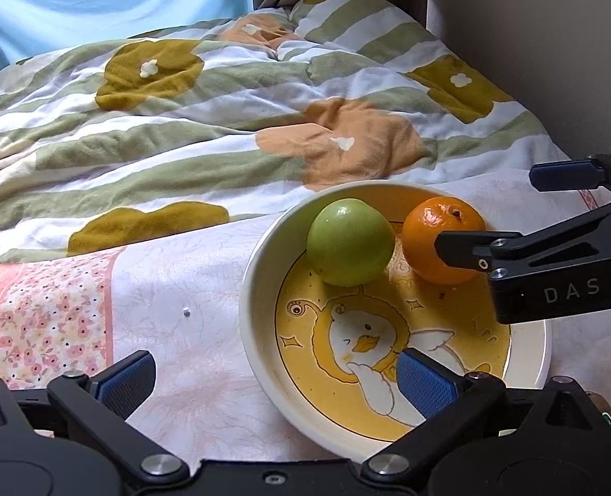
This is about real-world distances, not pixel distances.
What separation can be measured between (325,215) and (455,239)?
8.4 centimetres

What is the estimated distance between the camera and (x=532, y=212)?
322 millimetres

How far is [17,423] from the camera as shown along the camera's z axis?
0.060 m

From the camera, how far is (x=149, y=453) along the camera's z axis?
0.197 feet

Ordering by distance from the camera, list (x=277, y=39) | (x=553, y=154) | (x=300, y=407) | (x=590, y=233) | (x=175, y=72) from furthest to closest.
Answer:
(x=277, y=39) > (x=175, y=72) > (x=553, y=154) > (x=300, y=407) > (x=590, y=233)

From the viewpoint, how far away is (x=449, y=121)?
27.46 inches

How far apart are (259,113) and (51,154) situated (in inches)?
16.18

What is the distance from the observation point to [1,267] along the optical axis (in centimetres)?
29.8

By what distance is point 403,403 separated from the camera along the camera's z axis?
0.698ft

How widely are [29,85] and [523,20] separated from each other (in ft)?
4.514

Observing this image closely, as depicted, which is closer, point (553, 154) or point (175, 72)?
point (553, 154)

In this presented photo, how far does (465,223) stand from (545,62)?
0.922 meters

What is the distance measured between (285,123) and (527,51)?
2.466ft

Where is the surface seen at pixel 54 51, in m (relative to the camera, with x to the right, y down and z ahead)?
(-0.702, -0.579, 0.826)

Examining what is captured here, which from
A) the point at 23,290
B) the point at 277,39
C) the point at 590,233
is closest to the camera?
the point at 590,233

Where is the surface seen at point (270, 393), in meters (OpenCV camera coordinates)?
(-0.017, 0.074, 0.186)

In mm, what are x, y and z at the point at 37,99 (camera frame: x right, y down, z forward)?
(-663, -387, 748)

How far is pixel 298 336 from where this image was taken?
0.783 ft

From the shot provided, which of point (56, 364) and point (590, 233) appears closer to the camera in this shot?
point (590, 233)

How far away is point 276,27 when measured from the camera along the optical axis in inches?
38.05

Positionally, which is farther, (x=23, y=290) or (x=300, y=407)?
(x=23, y=290)

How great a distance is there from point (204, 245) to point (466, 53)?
1196 millimetres

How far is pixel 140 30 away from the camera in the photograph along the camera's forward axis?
112.3cm
